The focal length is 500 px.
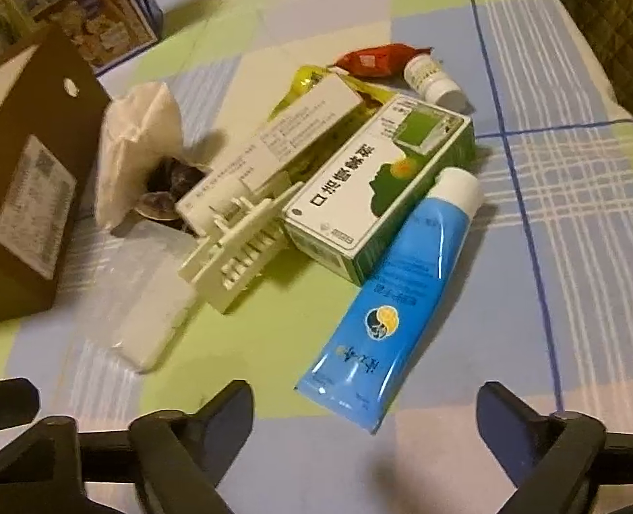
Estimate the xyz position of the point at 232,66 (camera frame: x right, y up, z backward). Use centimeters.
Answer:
(-8.2, 18.1, -45.1)

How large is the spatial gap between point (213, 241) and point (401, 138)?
4.81 inches

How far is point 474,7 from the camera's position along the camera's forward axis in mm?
393

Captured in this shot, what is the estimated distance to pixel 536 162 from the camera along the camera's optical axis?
11.00 inches

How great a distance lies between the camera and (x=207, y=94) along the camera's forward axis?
435 mm

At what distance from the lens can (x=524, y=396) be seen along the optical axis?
0.674 feet

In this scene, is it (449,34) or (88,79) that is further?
(88,79)

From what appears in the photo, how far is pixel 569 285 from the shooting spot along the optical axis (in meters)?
0.23

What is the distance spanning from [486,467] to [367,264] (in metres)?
0.12

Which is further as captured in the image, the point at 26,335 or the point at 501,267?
the point at 26,335

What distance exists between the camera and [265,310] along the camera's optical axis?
28.2 cm

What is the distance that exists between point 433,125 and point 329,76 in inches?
2.75

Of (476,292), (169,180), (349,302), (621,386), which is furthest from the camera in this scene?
(169,180)

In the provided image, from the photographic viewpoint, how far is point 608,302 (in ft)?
0.71

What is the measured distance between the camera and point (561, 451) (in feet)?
0.24

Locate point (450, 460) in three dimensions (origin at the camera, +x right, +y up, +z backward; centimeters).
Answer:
(5.7, -8.9, -20.1)

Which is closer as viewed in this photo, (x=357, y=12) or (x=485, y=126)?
(x=485, y=126)

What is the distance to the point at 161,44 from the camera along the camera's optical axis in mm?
541

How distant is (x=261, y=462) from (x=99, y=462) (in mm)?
161

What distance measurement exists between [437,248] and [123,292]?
0.697 feet

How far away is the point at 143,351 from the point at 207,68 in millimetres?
298

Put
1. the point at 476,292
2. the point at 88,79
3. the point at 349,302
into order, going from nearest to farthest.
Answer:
the point at 476,292 < the point at 349,302 < the point at 88,79

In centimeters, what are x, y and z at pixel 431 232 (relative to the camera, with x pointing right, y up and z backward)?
(5.7, 1.3, -24.7)
